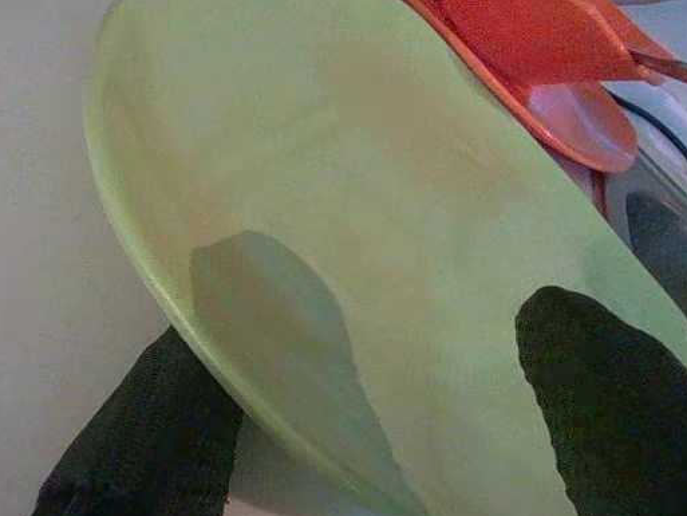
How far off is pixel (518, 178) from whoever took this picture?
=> 9.2 inches
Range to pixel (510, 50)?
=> 11.1 inches
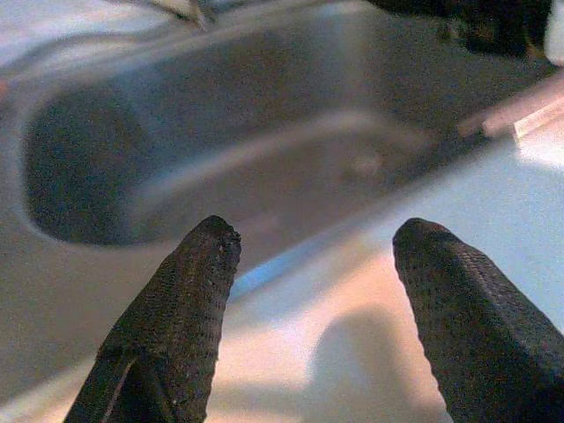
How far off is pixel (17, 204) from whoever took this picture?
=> 8.5 inches
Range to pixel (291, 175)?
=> 20.0 inches
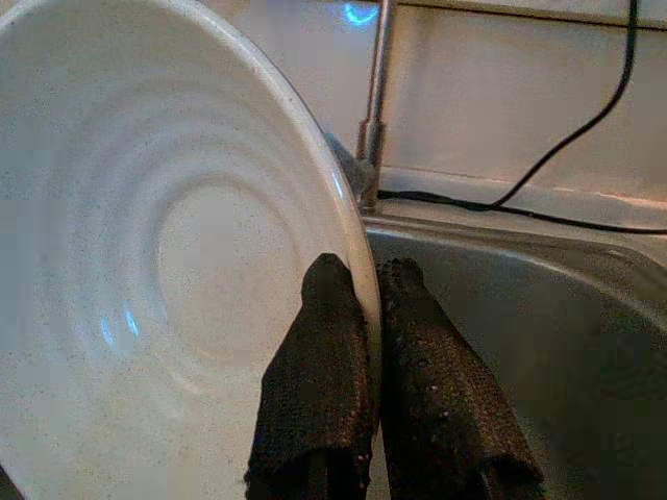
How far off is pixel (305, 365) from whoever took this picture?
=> 2.5 inches
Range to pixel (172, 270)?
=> 6.2 inches
